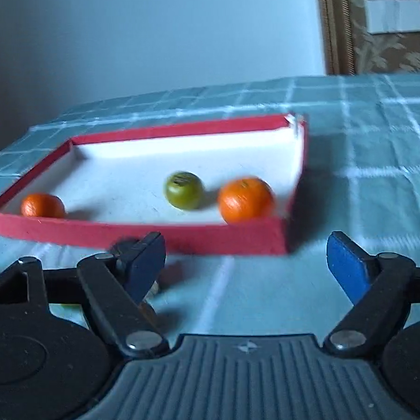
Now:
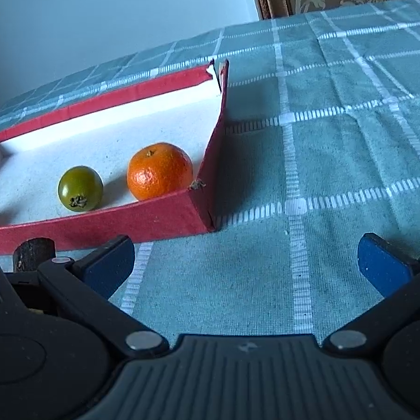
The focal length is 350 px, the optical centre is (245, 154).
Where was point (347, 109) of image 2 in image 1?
[403, 170]
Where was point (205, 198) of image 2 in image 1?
[285, 227]
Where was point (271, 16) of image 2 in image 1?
[337, 70]
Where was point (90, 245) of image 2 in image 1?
[178, 252]
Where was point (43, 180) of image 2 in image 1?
[124, 188]
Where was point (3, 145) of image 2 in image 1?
[79, 148]
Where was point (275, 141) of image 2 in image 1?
[342, 189]
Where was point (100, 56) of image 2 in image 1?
[169, 82]
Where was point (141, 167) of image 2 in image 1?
[236, 194]
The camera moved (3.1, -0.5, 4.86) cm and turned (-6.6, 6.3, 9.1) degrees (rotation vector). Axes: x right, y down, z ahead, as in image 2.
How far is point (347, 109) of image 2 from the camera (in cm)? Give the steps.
Same point in image 1: (403, 170)
Lens distortion: too large to triangulate
Depth ~ 27.8 cm
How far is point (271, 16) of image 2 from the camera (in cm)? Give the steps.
Same point in image 1: (337, 70)
Lens distortion: too large to triangulate
Depth ~ 79.8 cm
